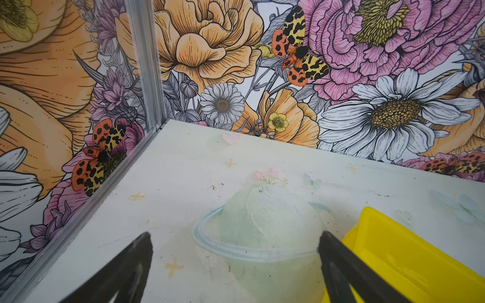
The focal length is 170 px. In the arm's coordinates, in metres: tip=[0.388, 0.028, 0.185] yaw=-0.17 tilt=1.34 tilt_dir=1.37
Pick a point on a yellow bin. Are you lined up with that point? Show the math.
Yellow bin: pixel (420, 270)
Spot straight below the gripper: below the picture
Error right in the picture ≈ 0.275 m
Error up in the picture ≈ 0.035 m
Picture right, in the arm's axes = (cos(yaw), sin(yaw)) = (cos(-0.17), sin(-0.17)) = (0.986, -0.169)
Picture up, in the arm's axes = (-sin(yaw), cos(yaw)) = (0.169, 0.986)
Move = error right * picture right + error up * picture up = 0.275 * (0.986, -0.169) + 0.035 * (0.169, 0.986) = (0.277, -0.012) m
New position = tip + move = (0.388, 0.028) + (0.277, -0.012) = (0.665, 0.016) m
Length of the move = sqrt(0.277^2 + (-0.012)^2) = 0.277 m
Lined up (within 0.02 m)? 0.277 >= 0.02, so no
